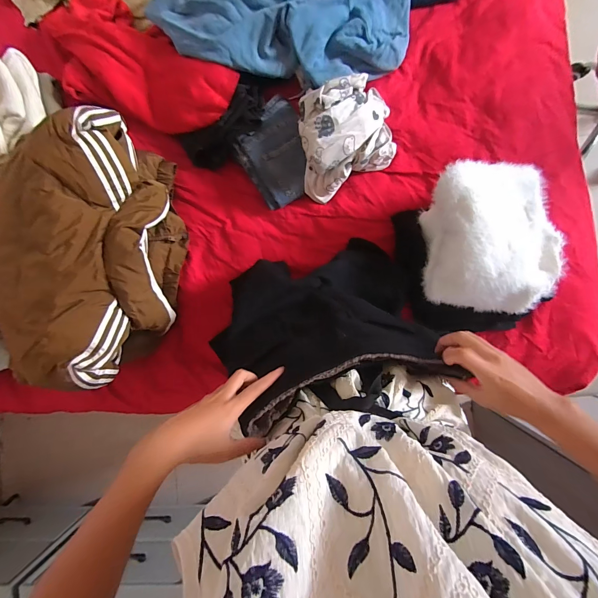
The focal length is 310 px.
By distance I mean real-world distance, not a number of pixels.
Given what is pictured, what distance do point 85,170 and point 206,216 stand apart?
259 millimetres

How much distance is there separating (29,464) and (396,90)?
2.062 meters

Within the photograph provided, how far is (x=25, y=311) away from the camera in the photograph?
539 mm

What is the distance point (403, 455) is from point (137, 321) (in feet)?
1.836

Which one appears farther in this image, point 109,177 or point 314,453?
point 109,177

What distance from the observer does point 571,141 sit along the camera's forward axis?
740 mm

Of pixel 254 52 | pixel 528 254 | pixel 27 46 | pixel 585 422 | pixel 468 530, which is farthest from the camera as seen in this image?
pixel 27 46

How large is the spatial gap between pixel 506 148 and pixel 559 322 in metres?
0.407

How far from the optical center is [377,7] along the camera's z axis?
706 mm

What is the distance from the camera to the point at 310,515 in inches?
7.13

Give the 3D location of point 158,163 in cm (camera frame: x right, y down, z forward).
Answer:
(-32.6, -31.4, 72.9)

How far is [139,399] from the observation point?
0.789 metres

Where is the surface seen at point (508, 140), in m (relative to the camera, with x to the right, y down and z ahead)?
(0.479, -0.362, 0.718)

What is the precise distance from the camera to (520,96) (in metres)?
0.715

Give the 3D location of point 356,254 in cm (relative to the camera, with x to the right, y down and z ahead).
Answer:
(11.6, -9.0, 63.8)

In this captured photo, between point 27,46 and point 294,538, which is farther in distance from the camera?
point 27,46

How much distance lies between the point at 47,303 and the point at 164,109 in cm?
48.1

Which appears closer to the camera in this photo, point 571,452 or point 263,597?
point 263,597

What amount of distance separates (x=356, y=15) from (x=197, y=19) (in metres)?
0.348

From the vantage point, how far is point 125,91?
71.4 centimetres

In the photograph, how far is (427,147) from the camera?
725 mm

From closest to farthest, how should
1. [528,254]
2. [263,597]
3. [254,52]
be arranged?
[263,597] → [528,254] → [254,52]

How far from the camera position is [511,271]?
0.553 meters
